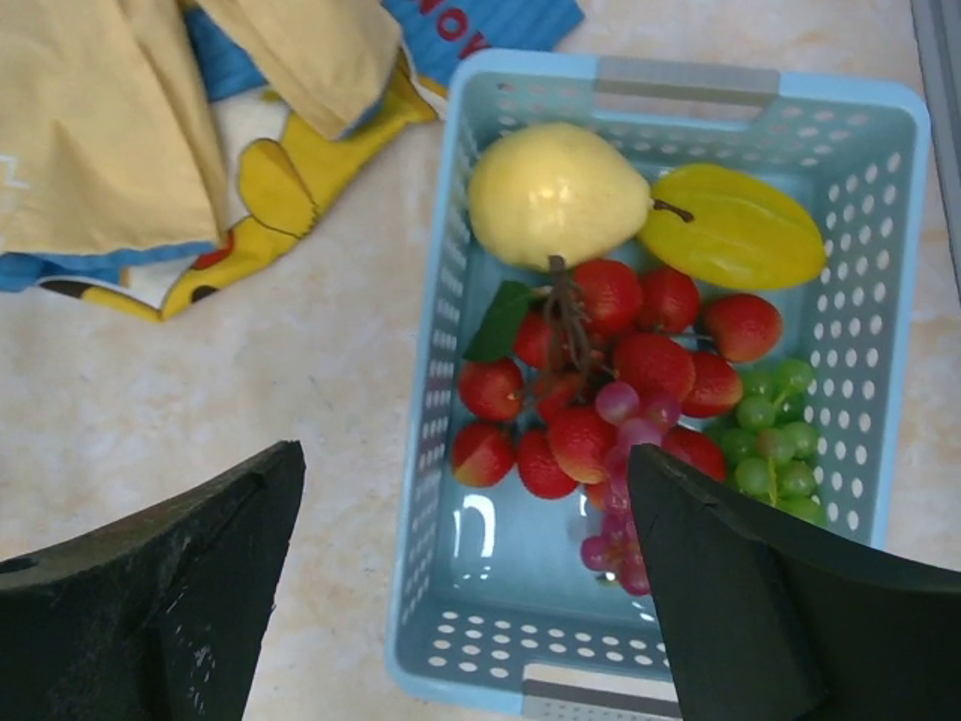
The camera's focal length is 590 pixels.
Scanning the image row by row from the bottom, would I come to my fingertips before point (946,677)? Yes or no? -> no
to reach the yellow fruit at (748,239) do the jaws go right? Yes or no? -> yes
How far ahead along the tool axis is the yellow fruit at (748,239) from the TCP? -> 0.150 metres
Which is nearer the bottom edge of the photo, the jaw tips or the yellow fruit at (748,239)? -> the jaw tips
